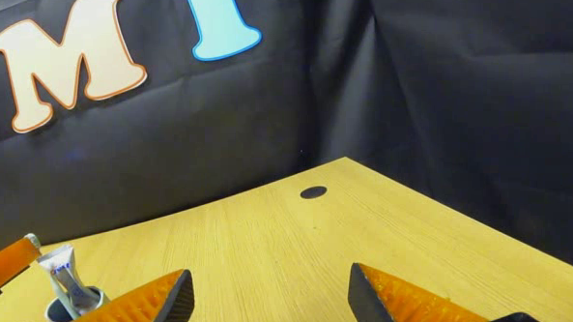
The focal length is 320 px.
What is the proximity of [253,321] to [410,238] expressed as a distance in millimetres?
214

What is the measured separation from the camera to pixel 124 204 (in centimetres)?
66.7

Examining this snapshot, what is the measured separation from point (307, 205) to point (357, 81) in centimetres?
41.1

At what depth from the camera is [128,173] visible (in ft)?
2.16

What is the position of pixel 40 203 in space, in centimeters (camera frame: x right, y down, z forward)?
(-61.8, 13.6, 59.5)

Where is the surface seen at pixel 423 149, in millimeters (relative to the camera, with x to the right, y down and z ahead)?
(364, -30, 763)

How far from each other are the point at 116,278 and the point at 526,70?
81.4 centimetres

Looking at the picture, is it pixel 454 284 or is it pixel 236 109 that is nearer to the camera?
pixel 454 284

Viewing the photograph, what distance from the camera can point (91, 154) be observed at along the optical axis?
0.62 m

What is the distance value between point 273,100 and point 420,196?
0.43 m

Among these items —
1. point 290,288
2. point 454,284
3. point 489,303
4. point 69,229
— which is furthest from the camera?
point 69,229

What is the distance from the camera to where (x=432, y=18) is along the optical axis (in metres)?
0.56

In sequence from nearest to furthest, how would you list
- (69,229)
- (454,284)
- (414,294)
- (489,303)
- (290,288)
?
(414,294)
(489,303)
(454,284)
(290,288)
(69,229)

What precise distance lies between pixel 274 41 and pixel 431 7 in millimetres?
381

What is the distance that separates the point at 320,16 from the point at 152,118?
0.50 meters

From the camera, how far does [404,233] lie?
36.8 centimetres

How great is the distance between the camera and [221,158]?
0.71m

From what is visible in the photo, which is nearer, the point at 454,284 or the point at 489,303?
the point at 489,303

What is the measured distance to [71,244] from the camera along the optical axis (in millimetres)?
572

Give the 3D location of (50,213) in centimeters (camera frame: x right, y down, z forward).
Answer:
(-59.1, 16.3, 60.8)

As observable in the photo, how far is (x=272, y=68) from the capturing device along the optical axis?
0.70m

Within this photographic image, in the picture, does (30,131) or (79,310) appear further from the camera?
(30,131)

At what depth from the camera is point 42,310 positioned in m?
0.32
